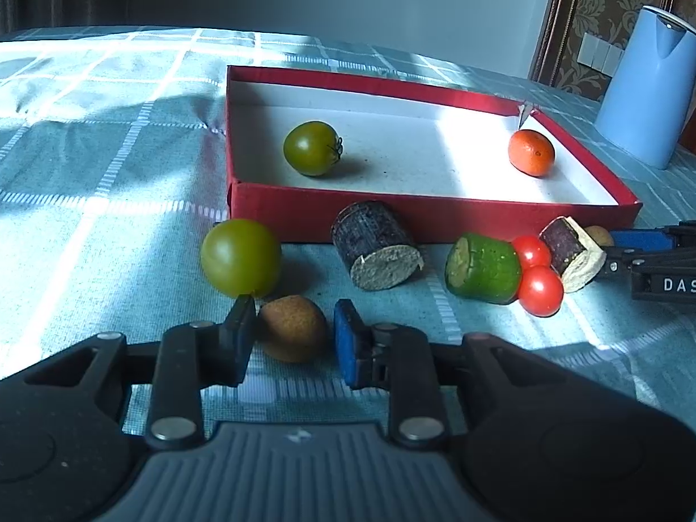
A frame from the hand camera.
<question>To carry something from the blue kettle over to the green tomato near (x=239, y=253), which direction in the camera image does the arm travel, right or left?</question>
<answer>Left.</answer>
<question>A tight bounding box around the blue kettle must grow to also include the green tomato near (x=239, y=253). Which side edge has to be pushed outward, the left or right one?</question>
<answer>Left.</answer>
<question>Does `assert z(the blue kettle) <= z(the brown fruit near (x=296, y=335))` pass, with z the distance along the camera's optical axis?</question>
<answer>No.</answer>
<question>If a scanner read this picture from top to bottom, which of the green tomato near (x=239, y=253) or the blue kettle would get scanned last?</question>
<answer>The green tomato.</answer>
